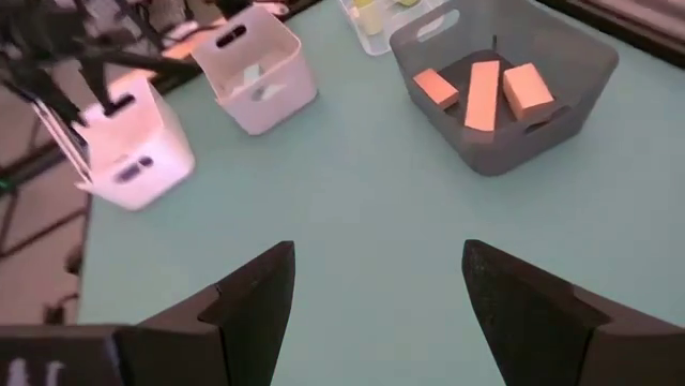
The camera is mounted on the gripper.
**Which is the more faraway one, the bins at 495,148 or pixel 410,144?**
It's pixel 410,144.

